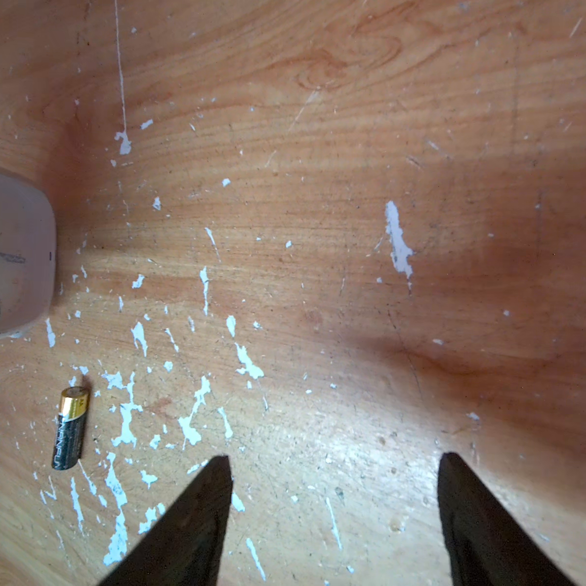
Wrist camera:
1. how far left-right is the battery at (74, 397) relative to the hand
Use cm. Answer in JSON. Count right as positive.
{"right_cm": -16.9}
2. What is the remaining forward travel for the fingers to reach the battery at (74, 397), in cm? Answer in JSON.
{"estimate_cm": 9.5}
